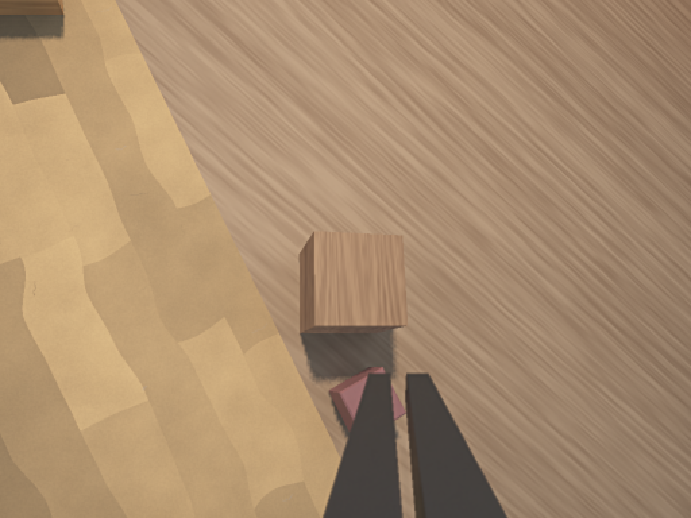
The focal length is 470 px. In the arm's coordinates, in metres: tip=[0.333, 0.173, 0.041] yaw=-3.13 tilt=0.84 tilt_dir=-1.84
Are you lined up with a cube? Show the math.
Cube: at (352, 283)
Where the gripper would land, going straight down: (328, 379)
Gap right in the image ≈ 0.001 m
Gap up in the image ≈ 0.043 m
Image right, in the arm's axes = (cos(yaw), sin(yaw)) = (cos(-3.13), sin(-3.13)) = (-1.000, -0.012)
Image up, in the arm's axes = (-sin(yaw), cos(yaw)) = (0.012, -1.000)
Move = gap right × image right + gap up × image up = 0.001 × (-1.000, -0.012) + 0.043 × (0.012, -1.000) = (0.000, -0.043) m
Goal = tip + move = (0.333, 0.173) + (0.000, -0.043) = (0.333, 0.130) m
Distance to move = √(0.000² + (-0.043)²) = 0.043 m
Lined up (within 0.02 m)? 0.043 ≥ 0.02, so no
